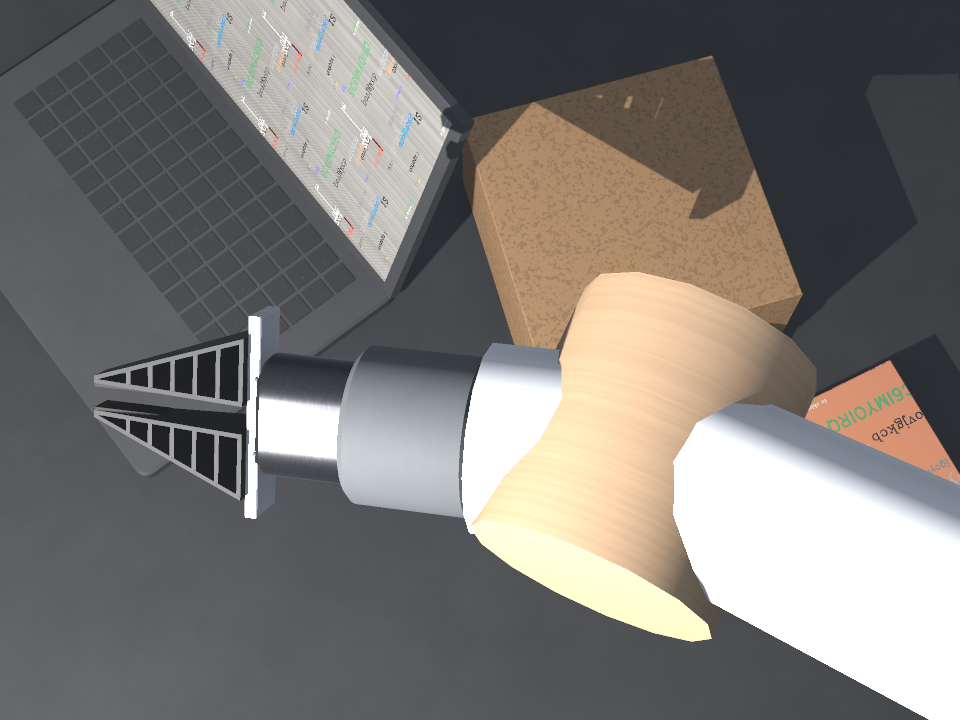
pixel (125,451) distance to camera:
1.081 metres
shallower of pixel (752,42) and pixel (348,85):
Pixel (348,85)
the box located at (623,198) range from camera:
1.047 metres
